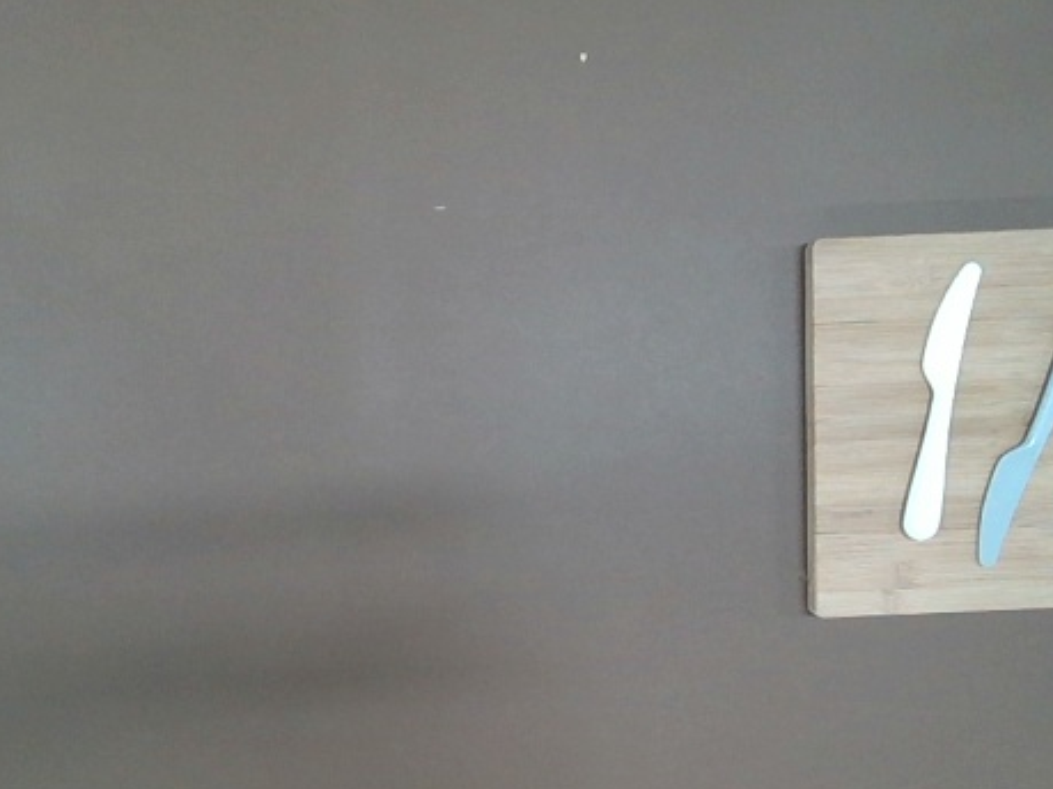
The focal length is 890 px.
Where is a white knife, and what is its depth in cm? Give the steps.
Position in the image: (950, 324)
Edge pixels: (915, 540), (959, 268)
Apparent size = sqrt((959 - 915)^2 + (540 - 268)^2) = 276 px
Physical size: about 17.1 cm
Distance = focal length * physical size / apparent size = 890 * 17.1 / 276 = 55.1 cm
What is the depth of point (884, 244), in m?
0.546
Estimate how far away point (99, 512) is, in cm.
57.6
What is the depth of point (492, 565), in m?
0.580
